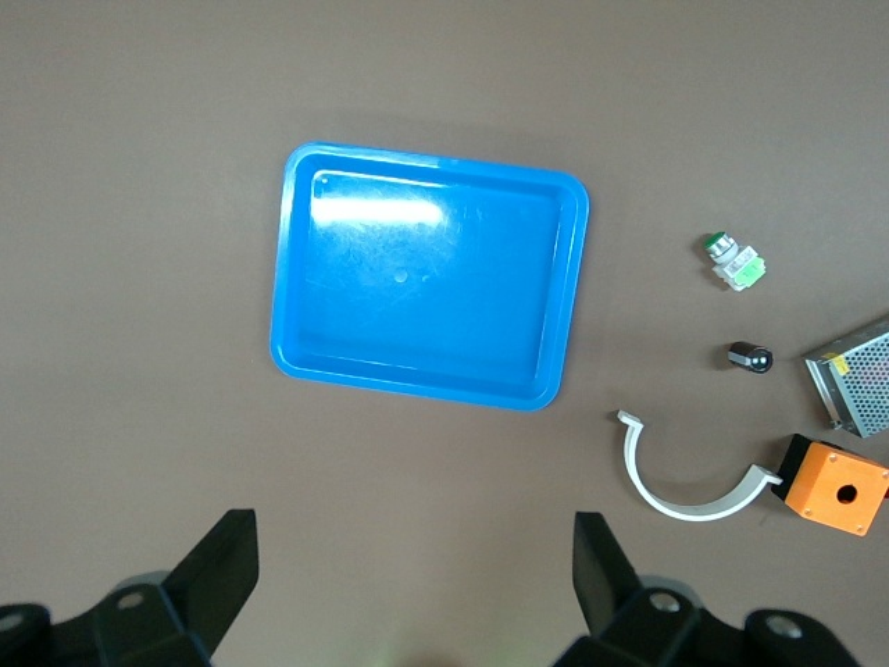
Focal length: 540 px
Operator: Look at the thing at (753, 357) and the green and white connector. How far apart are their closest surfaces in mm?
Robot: 59
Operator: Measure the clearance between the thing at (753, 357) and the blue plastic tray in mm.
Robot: 181
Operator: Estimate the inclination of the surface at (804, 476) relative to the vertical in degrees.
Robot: 4
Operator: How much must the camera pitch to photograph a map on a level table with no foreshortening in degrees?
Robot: 9
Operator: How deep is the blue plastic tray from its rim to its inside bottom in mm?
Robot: 26
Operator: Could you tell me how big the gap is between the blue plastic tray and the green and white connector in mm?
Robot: 130
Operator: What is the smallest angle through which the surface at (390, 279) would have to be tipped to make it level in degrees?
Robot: 0
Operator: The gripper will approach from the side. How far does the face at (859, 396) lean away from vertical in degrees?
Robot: 86
